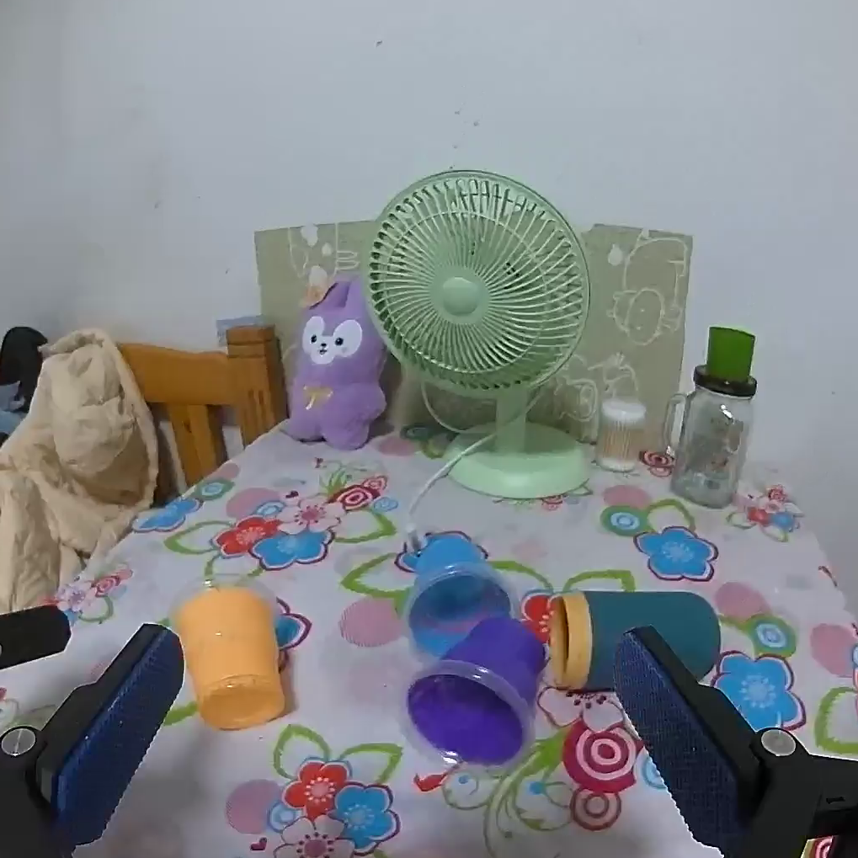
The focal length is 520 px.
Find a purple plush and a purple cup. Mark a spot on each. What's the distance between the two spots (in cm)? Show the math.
Purple plush: pixel (338, 397), depth ≈ 64.8 cm
Purple cup: pixel (468, 701), depth ≈ 29.1 cm
Difference across the image ≈ 26.6 cm
Depth difference = 64.8 - 29.1 = 35.7 cm
Distance = √(difference across the image² + depth difference²) = √(26.6² + 35.7²) = 44.5 cm
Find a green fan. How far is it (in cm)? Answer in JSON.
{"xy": [477, 272], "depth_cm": 41.6}
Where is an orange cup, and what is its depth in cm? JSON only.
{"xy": [225, 621], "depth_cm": 29.7}
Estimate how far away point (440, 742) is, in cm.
26.7
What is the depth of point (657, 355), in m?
0.584
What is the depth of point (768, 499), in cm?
50.3
